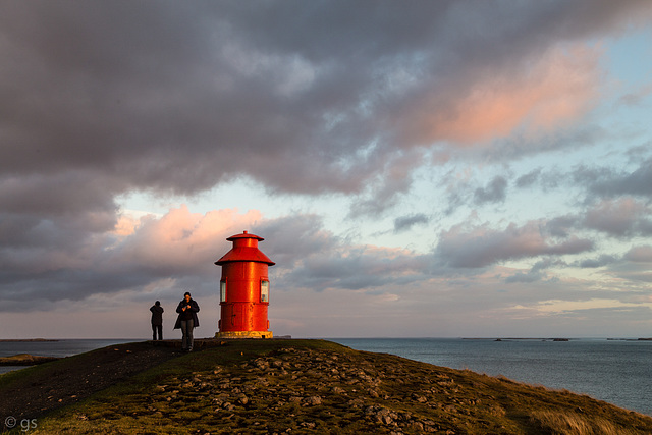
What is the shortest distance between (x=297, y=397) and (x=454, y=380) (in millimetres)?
8784

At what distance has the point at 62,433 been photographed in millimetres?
10180

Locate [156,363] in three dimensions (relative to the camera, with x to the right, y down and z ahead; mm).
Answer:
(-6969, 5985, 19141)

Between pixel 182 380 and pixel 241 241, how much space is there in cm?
1614

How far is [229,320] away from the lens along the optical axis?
95.6 feet

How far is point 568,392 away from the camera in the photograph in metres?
26.2

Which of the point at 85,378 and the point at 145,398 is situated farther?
the point at 85,378

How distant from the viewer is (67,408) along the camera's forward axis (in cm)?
1252

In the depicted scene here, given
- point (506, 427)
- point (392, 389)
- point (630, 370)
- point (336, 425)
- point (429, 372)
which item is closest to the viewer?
point (336, 425)

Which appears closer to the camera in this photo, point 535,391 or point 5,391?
point 5,391

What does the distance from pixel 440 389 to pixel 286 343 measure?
8.16 meters

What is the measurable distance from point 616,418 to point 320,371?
12362 mm

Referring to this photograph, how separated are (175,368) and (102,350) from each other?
339 inches

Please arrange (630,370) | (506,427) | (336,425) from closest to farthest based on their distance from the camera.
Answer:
(336,425) → (506,427) → (630,370)

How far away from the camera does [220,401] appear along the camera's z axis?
12930mm

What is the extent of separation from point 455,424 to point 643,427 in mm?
10058

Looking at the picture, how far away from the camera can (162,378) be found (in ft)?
50.6

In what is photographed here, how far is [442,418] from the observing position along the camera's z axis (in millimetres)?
13336

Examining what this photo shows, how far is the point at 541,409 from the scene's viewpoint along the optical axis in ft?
56.3

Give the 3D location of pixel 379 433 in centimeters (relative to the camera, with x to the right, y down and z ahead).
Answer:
(129, 521, 1123)

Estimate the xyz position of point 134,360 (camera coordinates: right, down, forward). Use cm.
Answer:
(-832, 621, 2028)

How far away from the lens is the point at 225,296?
29359 millimetres
